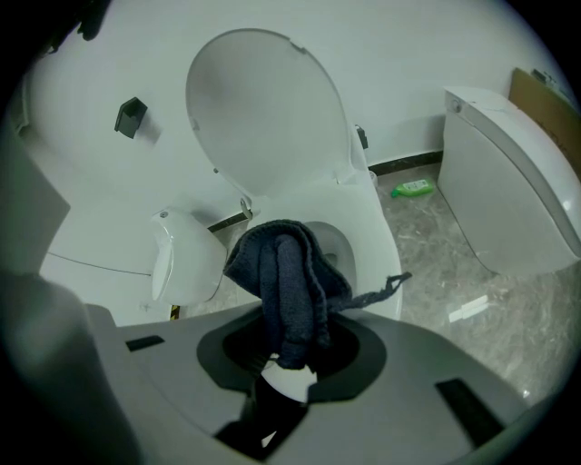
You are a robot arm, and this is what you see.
Operator: quick check: the green bottle at <413, 189> or the spot at <326, 144> closer to cam?
Robot: spot at <326, 144>
Operator: Work out how far the spot at <276, 154> is from the camera's viewpoint. Measure in centimeters. Digits only.
Robot: 31.7
Operator: Would you say the spot at <314, 302> sits under 10 centimetres away from the camera? Return a boolean.
Robot: true
